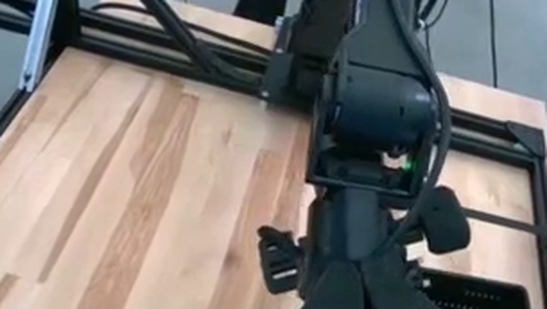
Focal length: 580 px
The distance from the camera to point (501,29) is 114.5 in.
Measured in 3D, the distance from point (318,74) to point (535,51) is 92.5 in.
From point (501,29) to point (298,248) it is 107.7 in.
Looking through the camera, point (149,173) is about 29.8 in away.
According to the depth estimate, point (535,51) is 111.0 in from the camera.
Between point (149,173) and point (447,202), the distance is 16.0 in.
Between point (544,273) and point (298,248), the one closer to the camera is point (298,248).
